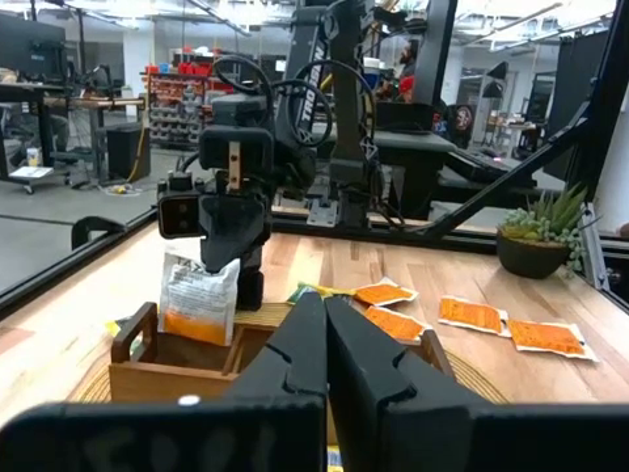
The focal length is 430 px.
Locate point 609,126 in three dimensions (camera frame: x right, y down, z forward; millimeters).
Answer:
(456, -169, 681)

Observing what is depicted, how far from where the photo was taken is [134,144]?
12.134 feet

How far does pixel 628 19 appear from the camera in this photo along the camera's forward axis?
24.35 inches

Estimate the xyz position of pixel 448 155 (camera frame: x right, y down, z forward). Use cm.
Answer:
(35.4, -21.3, 114.8)

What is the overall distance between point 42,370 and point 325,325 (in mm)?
413

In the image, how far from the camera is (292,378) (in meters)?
0.06

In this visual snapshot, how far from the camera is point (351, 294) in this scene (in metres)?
0.59

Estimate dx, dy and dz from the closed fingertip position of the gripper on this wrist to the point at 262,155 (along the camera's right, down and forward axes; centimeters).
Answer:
(-4.7, -8.7, 24.3)

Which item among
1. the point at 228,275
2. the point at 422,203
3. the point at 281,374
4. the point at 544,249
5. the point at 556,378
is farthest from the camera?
the point at 422,203

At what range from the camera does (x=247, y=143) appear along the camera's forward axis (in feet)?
1.14

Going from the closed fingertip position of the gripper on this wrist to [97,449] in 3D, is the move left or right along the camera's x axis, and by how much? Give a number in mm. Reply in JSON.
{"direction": "left", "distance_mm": 22}

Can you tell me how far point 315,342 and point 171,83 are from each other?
172.50 inches

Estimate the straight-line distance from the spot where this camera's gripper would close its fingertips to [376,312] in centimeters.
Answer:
44.2

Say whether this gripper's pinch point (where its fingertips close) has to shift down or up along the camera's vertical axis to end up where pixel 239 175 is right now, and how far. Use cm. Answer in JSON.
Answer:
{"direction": "up", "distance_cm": 7.0}

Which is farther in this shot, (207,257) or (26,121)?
(26,121)

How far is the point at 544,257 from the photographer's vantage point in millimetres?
712

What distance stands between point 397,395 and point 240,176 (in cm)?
30.3

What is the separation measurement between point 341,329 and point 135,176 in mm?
4067

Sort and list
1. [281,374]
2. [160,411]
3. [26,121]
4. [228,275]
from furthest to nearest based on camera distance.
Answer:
[26,121] → [228,275] → [281,374] → [160,411]

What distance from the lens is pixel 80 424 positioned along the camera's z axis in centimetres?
3.4

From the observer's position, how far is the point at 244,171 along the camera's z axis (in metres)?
0.35

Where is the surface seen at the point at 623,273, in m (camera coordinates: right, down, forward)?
(0.531, 0.065, 0.758)

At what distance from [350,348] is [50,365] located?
42.4 centimetres

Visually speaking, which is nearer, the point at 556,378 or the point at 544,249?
the point at 556,378

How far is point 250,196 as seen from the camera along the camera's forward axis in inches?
14.08

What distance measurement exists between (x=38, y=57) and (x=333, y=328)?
4.36 metres

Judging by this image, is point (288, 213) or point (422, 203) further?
point (422, 203)
